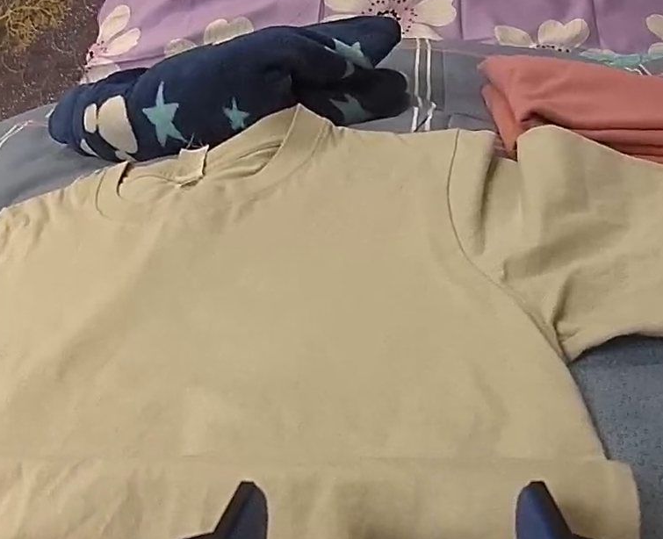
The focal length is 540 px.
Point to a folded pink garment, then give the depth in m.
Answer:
(625, 117), 0.307 m

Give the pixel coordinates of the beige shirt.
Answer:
(231, 321)

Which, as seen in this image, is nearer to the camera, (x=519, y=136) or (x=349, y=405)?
(x=349, y=405)

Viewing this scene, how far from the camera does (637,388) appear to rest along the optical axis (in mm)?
183

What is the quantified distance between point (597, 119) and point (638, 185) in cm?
5.6

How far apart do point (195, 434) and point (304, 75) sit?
0.30 metres

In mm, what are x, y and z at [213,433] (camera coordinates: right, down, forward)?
(-48, 64, 205)

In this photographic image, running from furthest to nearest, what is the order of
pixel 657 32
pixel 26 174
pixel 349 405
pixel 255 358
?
pixel 657 32
pixel 26 174
pixel 255 358
pixel 349 405

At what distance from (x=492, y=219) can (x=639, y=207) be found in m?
0.09

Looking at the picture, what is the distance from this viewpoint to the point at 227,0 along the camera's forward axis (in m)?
0.94

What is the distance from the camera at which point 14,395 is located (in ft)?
0.80

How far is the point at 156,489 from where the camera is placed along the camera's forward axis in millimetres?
170

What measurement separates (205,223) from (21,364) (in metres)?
0.14

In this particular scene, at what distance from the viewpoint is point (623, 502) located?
137 mm

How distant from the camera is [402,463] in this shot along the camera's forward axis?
0.545ft

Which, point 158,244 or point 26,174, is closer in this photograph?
point 158,244

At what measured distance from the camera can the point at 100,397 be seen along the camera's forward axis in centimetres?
23.3

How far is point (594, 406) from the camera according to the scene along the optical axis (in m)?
0.18

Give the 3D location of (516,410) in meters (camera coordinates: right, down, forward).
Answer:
(0.065, 0.049, 0.178)
